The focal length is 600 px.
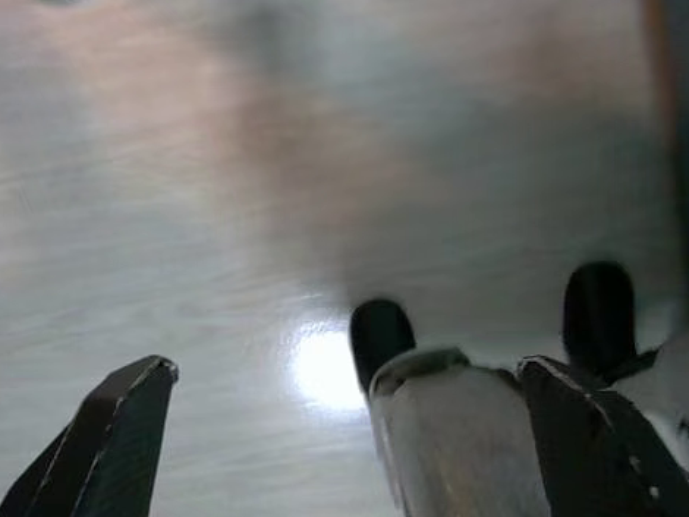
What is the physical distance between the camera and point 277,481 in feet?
2.200

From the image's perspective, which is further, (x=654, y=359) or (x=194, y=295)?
(x=194, y=295)

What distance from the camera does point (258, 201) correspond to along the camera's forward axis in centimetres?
65.1

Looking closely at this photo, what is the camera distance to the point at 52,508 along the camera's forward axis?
6.7cm

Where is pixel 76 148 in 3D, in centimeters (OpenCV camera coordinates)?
(-29.5, -12.1, 64.0)

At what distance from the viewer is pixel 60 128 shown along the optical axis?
0.637 metres

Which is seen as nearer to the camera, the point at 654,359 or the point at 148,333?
the point at 654,359

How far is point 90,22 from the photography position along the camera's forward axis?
632 millimetres

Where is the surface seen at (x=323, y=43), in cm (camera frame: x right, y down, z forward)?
(-2.4, -23.0, 64.3)

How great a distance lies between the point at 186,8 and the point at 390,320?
399mm

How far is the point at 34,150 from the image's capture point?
638mm

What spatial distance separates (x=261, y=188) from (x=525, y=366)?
55.6cm

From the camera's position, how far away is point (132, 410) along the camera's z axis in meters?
0.088

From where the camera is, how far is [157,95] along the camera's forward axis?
25.19 inches

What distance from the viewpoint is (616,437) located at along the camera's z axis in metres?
0.081

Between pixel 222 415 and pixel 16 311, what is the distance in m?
0.260

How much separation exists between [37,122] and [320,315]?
37.7cm

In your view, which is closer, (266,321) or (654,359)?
(654,359)

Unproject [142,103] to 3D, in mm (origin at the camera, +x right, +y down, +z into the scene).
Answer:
(-220, -169, 640)

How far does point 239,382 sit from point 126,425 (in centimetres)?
59.7
